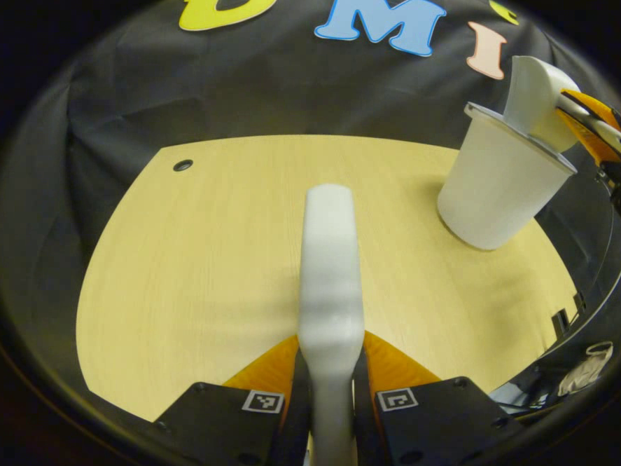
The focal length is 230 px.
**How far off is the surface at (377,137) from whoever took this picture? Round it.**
68 centimeters

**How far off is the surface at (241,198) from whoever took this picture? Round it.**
43 centimeters

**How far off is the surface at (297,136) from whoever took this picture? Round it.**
63 centimeters

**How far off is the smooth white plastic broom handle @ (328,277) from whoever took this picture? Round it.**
12 centimeters

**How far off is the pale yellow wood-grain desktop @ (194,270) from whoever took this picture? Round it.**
32 centimeters

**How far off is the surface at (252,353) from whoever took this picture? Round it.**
24 centimeters

